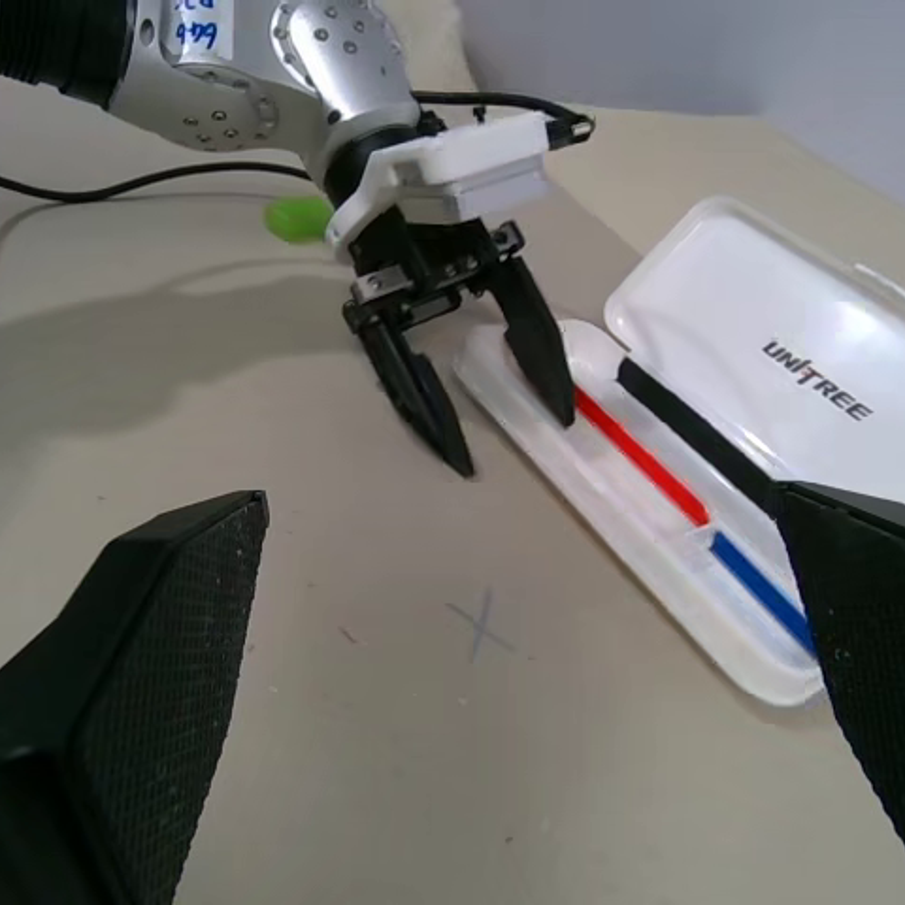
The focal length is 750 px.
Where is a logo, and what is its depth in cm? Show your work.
Pixel: (809, 378)
Opposite edges: (770, 344), (862, 418)
Size in pixels = √((862 - 770)² + (418 - 344)²) = 118 px
Physical size ≈ 5.1 cm
Depth = focal length × physical size / size in pixels = 750 × 5.1 / 118 = 32.4 cm
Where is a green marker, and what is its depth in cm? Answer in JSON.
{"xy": [298, 221], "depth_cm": 41.0}
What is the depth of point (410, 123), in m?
0.301
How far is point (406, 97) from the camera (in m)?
0.299
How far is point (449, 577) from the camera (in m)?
0.257
